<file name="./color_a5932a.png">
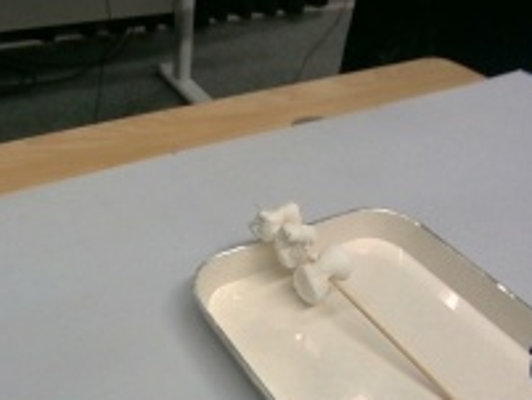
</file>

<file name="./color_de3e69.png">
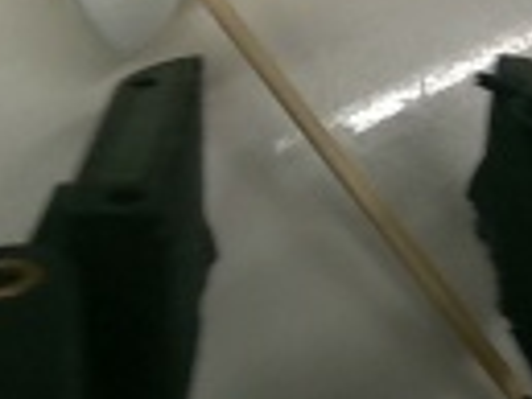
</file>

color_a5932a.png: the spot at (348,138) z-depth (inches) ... 18.4
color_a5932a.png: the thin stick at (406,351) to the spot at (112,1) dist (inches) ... 66.4
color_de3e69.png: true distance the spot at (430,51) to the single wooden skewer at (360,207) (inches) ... 1.0
